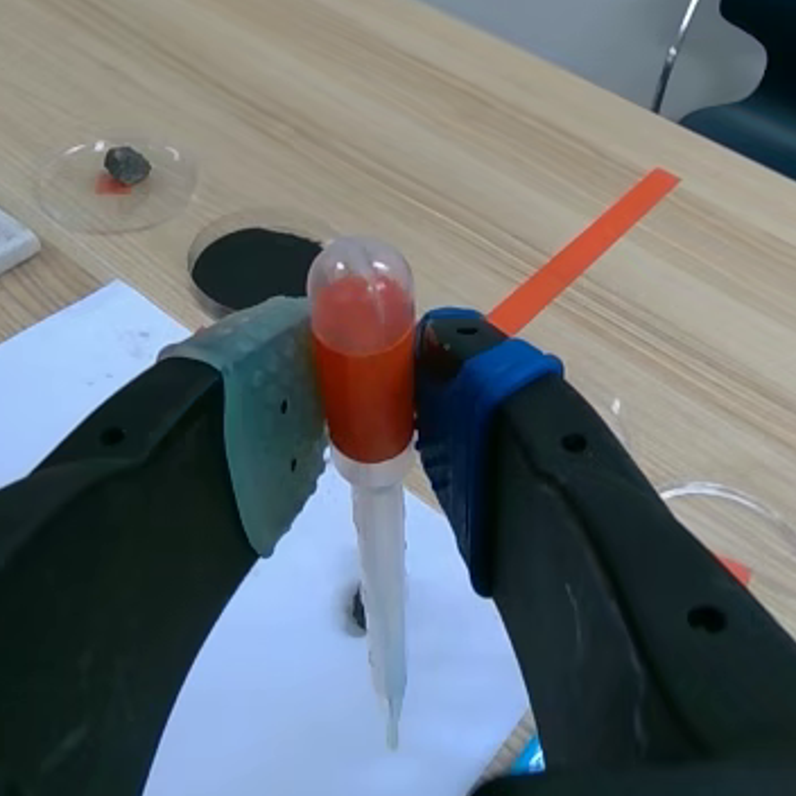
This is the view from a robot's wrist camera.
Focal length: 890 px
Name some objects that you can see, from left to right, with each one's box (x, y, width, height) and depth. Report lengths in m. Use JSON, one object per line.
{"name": "clear petri dish", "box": [36, 133, 161, 100], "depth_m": 0.523}
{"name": "dark stone", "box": [104, 147, 48, 41], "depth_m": 0.525}
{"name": "dark stone", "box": [190, 226, 131, 91], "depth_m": 0.490}
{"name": "red tape strip", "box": [488, 170, 193, 165], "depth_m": 0.513}

